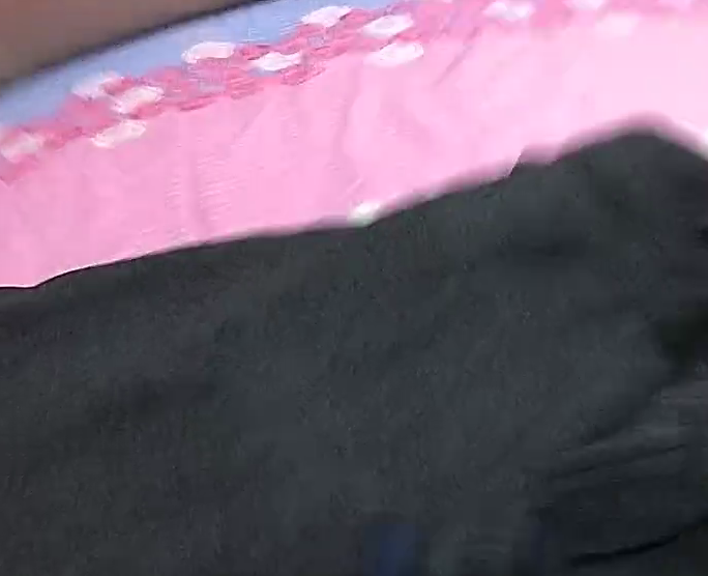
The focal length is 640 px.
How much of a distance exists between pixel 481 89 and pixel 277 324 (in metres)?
0.25

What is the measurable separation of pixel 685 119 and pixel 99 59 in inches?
17.89

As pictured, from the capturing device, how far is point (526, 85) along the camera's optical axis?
370 mm

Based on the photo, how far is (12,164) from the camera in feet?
1.28

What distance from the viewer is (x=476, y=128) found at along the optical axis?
1.083ft

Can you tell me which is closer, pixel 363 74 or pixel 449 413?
pixel 449 413

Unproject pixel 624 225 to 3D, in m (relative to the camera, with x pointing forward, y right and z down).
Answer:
(0.174, 0.078, -0.020)

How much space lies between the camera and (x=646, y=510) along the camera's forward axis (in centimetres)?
12.2

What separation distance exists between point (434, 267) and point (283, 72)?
0.951 ft

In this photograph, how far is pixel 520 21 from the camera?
0.46 m

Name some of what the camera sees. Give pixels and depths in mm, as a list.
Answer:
- pink rose-patterned bedspread (360,136): 336 mm
- dark grey pants (215,447): 159 mm

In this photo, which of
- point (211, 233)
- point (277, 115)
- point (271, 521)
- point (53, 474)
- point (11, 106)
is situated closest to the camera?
point (271, 521)

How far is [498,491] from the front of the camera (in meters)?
0.13

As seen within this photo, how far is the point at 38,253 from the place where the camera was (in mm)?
300

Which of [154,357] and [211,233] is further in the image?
[211,233]

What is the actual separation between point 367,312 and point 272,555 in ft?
0.23

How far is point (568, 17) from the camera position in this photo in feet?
1.53

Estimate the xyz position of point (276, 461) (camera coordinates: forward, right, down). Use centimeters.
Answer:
(15.2, -2.0, 4.2)
